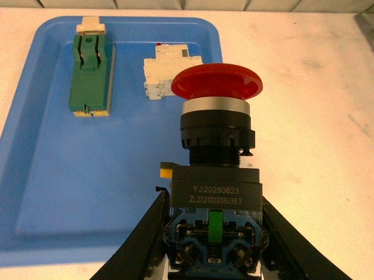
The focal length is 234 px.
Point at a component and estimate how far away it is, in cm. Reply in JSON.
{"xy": [170, 72], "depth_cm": 29.6}
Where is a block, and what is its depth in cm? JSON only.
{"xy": [90, 76], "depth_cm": 29.5}
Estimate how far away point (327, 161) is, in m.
0.303
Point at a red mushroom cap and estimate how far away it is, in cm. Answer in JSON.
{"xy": [217, 81], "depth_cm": 8.5}
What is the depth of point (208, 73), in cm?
8.2
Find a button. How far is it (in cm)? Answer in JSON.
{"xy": [216, 146], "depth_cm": 8.2}
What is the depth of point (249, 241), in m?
0.076
